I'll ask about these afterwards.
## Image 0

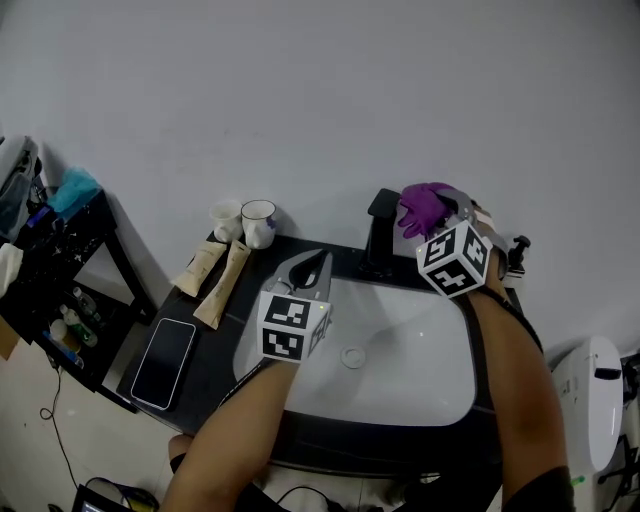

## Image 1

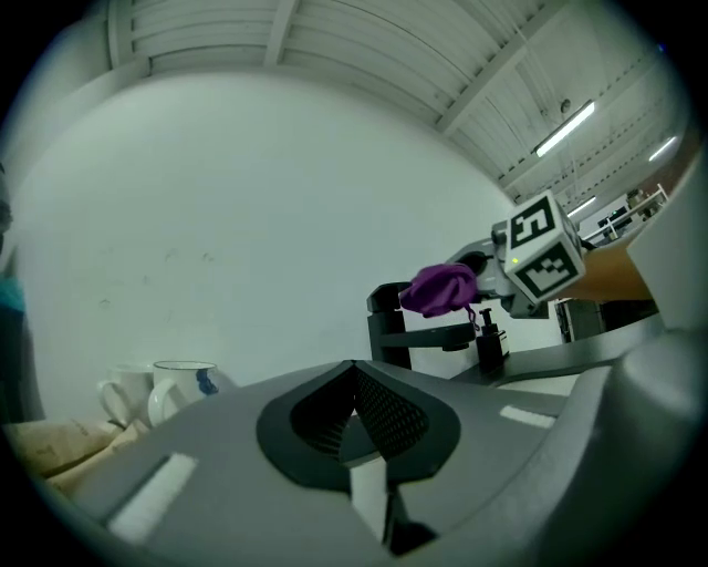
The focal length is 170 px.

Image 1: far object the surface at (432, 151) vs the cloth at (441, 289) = the surface at (432, 151)
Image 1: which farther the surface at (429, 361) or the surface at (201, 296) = the surface at (429, 361)
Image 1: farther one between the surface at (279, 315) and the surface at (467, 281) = the surface at (279, 315)
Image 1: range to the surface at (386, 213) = 16.4 inches
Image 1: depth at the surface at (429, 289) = 7.6 inches
